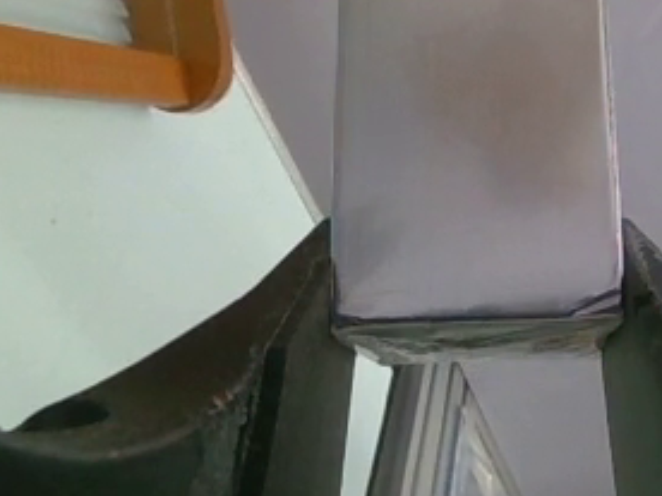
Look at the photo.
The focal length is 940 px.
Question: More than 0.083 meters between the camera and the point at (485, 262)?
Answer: Yep

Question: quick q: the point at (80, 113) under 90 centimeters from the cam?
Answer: Yep

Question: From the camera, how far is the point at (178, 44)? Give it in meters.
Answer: 0.394 meters

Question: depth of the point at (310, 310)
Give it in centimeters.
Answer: 10.9 centimeters

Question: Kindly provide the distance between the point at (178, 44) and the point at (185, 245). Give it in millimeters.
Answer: 86 millimeters

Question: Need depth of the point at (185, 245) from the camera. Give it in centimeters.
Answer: 41.9 centimeters

